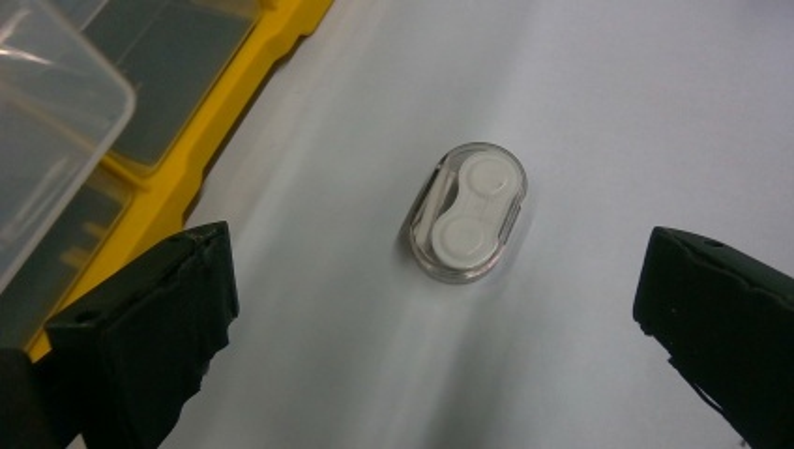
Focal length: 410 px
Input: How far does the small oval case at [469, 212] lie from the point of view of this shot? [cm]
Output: ~17.2 cm
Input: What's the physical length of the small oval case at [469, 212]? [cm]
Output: ~6.4 cm
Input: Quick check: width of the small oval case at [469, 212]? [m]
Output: ~0.040 m
